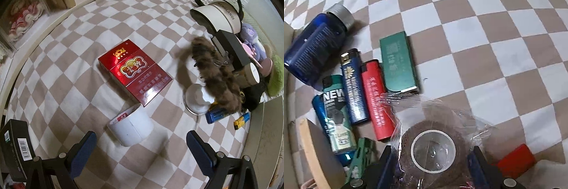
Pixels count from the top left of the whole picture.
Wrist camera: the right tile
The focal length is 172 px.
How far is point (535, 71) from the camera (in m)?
0.15
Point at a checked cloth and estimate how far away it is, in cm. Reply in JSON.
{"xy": [487, 26], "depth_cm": 16.1}
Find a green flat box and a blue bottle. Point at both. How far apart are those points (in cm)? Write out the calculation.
Green flat box: pixel (399, 66), depth ≈ 15.4 cm
Blue bottle: pixel (315, 48), depth ≈ 13.7 cm
Difference across the image ≈ 8.9 cm
Depth difference = 15.4 − 13.7 = 1.7 cm
Distance = √(difference across the image² + depth difference²) = √(8.9² + 1.7²) = 9.1 cm
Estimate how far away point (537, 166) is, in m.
0.12
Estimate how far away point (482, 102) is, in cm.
14.6
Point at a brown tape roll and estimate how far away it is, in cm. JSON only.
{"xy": [432, 147], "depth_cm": 11.1}
